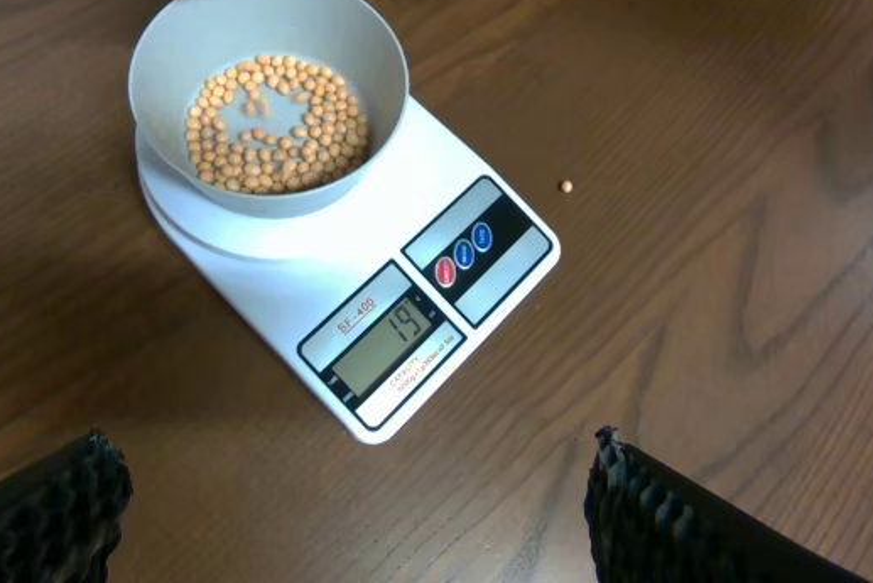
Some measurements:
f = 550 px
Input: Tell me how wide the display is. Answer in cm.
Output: 2.0 cm
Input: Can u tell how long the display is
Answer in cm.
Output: 5.0 cm
